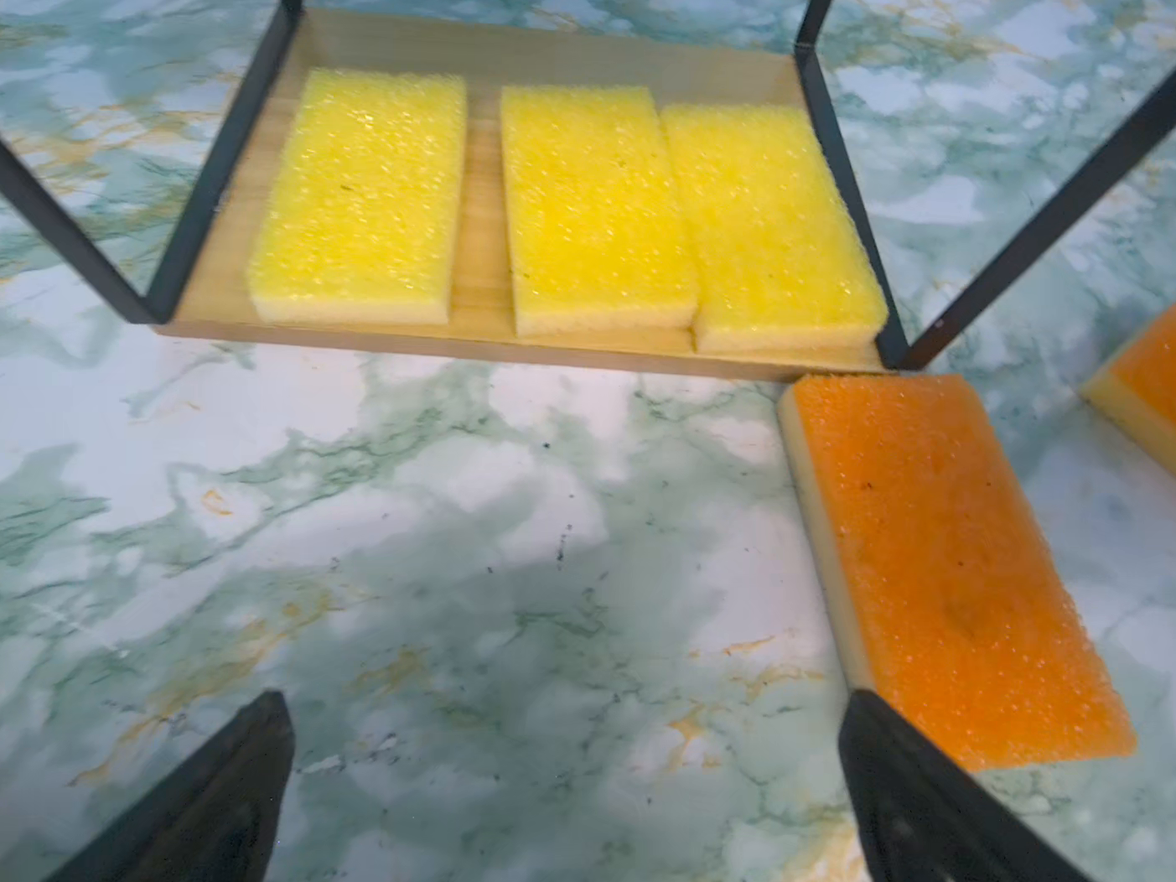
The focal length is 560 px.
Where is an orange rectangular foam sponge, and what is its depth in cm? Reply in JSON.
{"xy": [955, 623], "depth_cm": 17.1}
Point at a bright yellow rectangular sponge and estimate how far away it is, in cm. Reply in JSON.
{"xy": [357, 231], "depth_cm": 20.6}
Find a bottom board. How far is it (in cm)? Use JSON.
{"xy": [340, 39], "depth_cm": 29.6}
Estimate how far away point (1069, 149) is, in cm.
31.7
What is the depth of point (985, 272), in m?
0.18
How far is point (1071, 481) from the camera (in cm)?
21.8
